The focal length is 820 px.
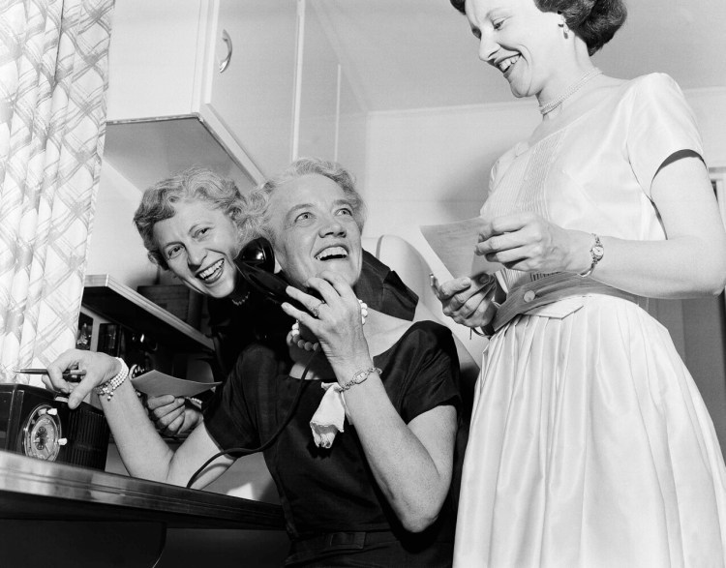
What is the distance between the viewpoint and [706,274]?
0.97 meters

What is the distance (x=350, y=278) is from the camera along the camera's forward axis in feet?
4.34

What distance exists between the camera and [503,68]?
4.02ft

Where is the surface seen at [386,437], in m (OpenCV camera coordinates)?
(0.03, 0.19, 1.03)

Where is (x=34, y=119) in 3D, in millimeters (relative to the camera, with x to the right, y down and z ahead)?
(-553, -277, 1387)

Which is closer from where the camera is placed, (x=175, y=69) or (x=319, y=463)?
(x=319, y=463)

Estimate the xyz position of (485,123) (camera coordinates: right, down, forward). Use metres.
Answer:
(0.48, -0.63, 3.21)

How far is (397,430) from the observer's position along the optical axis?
1037 millimetres

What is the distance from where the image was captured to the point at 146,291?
2148 mm

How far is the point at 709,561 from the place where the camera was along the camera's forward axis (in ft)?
2.92

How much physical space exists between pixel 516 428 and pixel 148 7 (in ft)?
4.71

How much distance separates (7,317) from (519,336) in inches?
31.8

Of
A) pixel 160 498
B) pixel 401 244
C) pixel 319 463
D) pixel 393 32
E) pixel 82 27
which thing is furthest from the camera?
pixel 393 32

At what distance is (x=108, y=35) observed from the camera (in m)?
1.73

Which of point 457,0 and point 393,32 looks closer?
point 457,0

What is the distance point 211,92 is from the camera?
6.12 feet

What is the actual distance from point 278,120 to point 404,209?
0.95 metres

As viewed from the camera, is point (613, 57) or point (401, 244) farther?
point (613, 57)

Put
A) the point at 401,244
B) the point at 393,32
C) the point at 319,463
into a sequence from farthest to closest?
1. the point at 393,32
2. the point at 401,244
3. the point at 319,463

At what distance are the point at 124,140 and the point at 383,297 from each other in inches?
34.7

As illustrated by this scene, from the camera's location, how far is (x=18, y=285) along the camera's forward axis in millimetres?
1342

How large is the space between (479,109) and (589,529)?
251 centimetres

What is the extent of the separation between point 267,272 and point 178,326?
784 mm
